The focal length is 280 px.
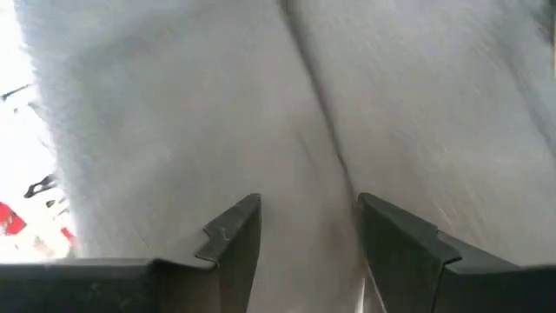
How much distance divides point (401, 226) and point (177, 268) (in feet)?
0.192

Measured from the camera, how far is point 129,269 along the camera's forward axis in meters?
0.035

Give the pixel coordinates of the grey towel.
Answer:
(260, 103)

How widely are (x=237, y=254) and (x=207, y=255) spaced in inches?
0.40

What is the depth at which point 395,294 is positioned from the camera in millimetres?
78

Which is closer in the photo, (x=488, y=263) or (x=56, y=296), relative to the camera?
(x=56, y=296)

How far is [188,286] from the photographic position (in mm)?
43

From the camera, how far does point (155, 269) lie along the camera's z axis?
0.116ft

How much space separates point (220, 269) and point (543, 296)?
5.2 centimetres

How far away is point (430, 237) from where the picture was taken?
68mm

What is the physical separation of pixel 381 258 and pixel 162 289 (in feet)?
0.227

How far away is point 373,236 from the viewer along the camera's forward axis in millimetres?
91

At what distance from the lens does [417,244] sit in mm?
66

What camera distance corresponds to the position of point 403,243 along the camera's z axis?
0.238 ft

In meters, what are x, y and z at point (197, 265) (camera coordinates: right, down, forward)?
(-0.016, 0.021, 0.055)

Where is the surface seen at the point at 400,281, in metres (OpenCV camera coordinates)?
(0.032, 0.033, 0.075)
